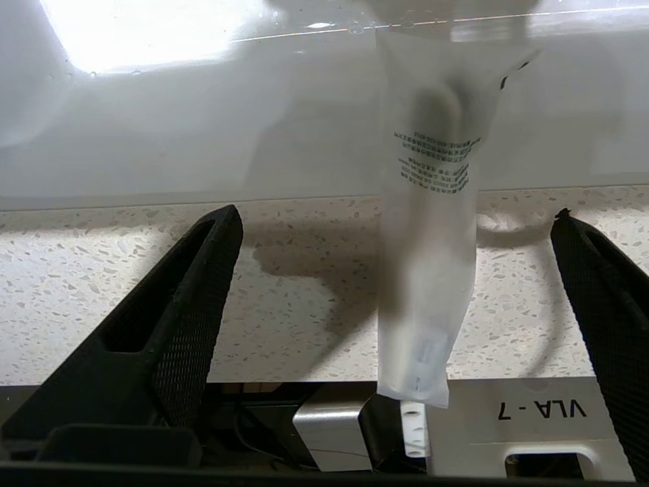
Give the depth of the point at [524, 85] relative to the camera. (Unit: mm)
191 millimetres
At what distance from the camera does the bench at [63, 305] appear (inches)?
8.3 inches
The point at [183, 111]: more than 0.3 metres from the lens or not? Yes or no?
No
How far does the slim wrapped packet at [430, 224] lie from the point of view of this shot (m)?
0.135 metres
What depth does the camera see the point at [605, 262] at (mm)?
94 millimetres
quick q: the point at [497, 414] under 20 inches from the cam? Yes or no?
Yes
